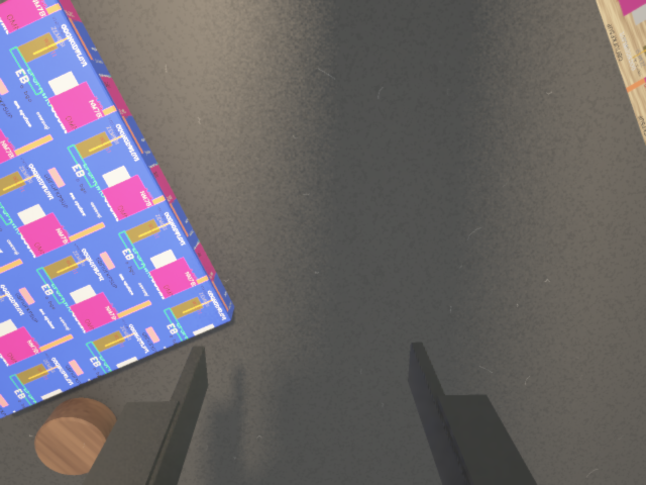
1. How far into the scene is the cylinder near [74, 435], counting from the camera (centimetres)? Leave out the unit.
29.2
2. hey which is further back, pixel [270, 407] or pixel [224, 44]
pixel [270, 407]
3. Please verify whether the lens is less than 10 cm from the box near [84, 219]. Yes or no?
no
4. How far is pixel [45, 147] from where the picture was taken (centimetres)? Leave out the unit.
24.3
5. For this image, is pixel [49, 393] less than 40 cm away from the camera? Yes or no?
yes
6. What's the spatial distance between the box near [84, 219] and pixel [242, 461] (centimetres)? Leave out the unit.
20.1
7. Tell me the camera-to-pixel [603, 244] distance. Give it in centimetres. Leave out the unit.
30.5
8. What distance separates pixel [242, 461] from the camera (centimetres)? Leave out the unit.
33.4
